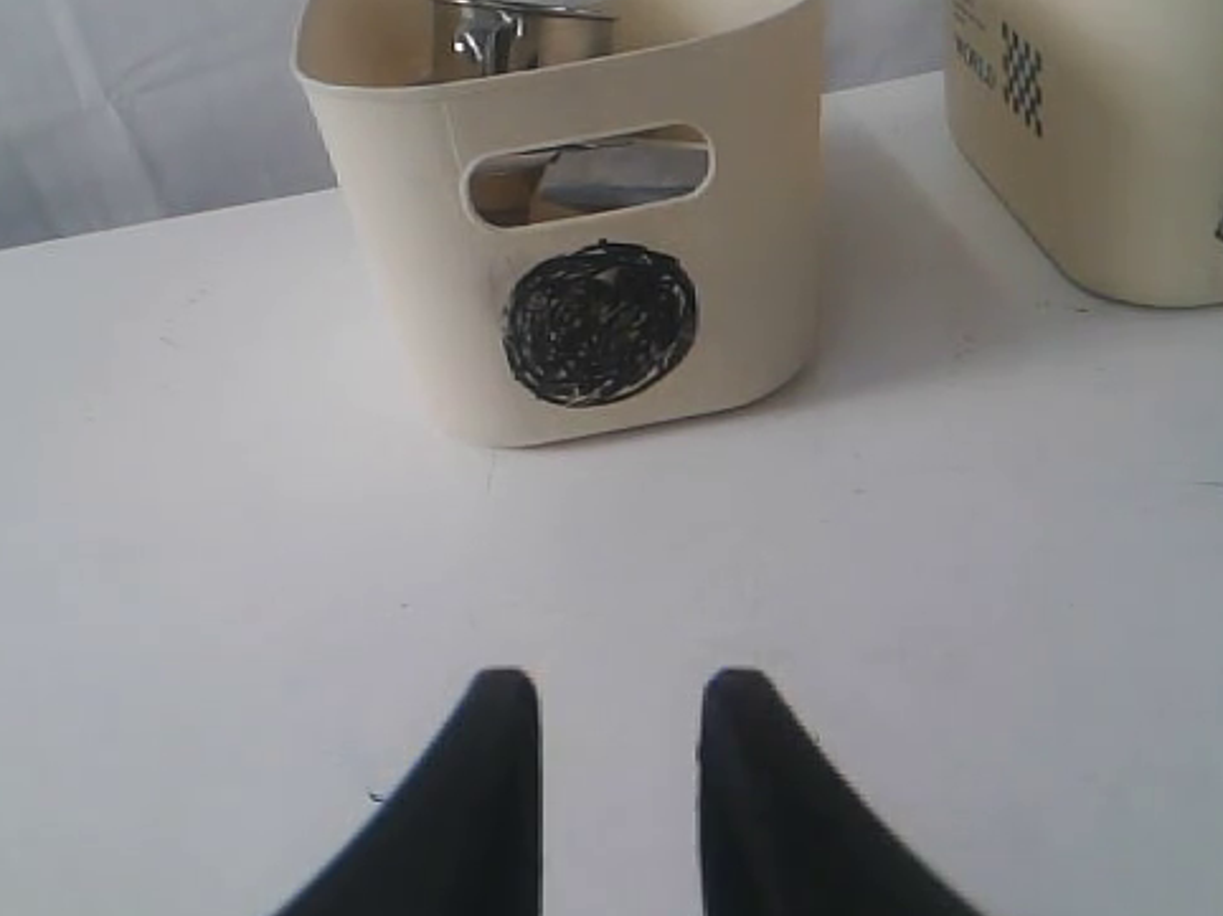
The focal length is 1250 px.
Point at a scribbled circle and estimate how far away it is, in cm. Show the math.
Position in the image: (602, 315)
Endpoints: (506, 324), (696, 324)
Size in the image = 696 - 506 = 190 px
Actual size ≈ 6.7 cm
Depth = focal length * actual size / size in the image = 1250 * 6.7 / 190 = 44.1 cm
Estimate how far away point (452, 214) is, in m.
0.40
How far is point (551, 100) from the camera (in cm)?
37.5
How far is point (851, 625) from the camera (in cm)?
37.4
